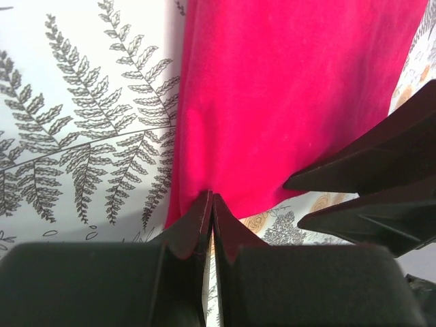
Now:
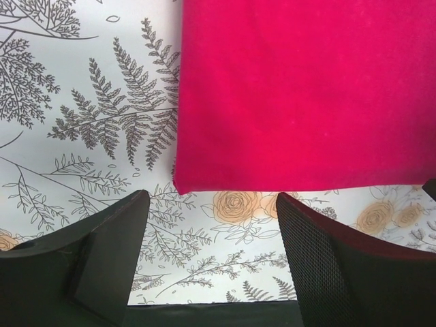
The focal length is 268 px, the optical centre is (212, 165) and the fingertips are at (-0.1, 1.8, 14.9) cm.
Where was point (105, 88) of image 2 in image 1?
[33, 106]
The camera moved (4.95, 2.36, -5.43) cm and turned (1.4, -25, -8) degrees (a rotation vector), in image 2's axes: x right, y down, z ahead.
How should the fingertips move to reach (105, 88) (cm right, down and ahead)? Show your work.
Match in image 1: (33, 106)
Lens distortion: small
With the camera's turn undone = (33, 106) rotated by (-1.4, 25, 8) degrees = (178, 108)
Disparity in x = 178 - 105 = 73 px
Pixels from centre = 178 - 212 = -34 px
Depth = (focal length * move right - pixels from centre * move ahead) / disparity = (268 * 4.95 - (-34) * (-5.43)) / 73 = (1326.6 - 184.62) / 73 = 1141.98 / 73 = 15.6 cm
Right of the camera = (x - centre x) * depth / focal length = (105 - 212) * 15.6 / 268 = -6.2 cm
Down from the camera = (y - centre y) * depth / focal length = (88 - 165) * 15.6 / 268 = -4.5 cm
From the fingertips = (right, down, depth) - fingertips = (-6.2, -4.5, 15.6) - (-0.1, 1.8, 14.9) = (-6.1, -6.3, 0.7) cm
Is that point where the fingertips would close? no
